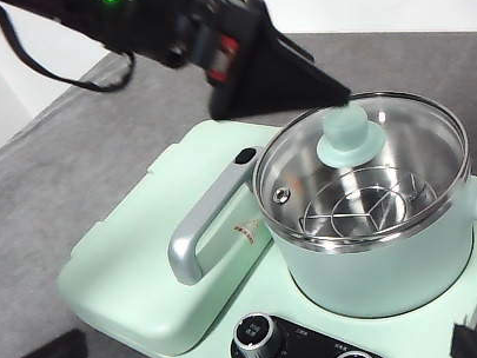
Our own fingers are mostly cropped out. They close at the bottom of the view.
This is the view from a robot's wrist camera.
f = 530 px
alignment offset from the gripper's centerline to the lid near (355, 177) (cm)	6 right / 4 down
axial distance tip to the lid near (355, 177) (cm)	27
